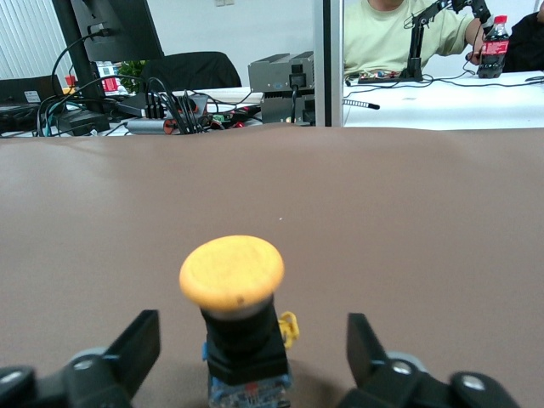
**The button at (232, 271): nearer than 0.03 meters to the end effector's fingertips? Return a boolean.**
false

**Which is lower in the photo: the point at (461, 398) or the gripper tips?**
the point at (461, 398)

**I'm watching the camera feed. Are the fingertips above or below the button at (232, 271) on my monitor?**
below

